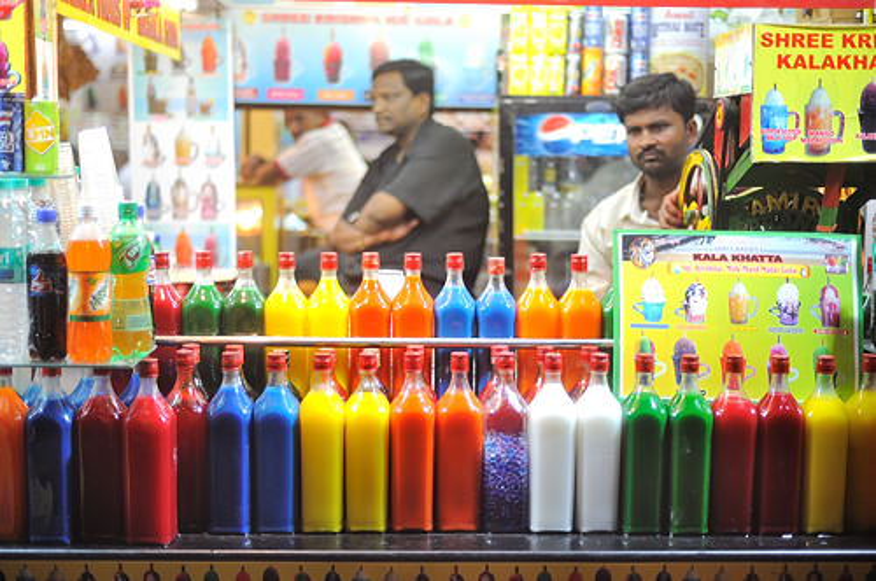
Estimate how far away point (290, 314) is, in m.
2.648
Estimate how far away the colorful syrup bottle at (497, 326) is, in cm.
264.5
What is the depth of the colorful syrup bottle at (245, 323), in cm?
265.0
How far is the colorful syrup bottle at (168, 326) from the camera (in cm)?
266.2
